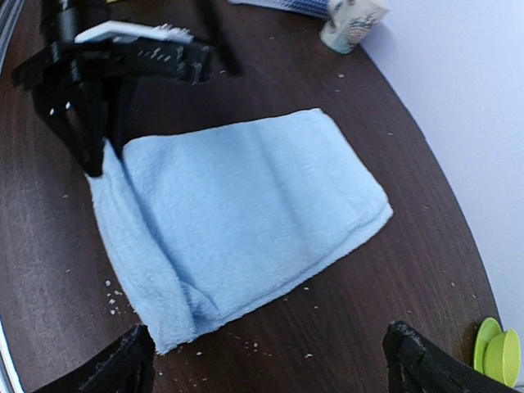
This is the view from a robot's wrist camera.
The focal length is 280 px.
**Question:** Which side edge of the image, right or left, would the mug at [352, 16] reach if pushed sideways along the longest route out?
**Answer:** Left

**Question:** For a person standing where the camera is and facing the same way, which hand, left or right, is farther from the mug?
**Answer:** Left

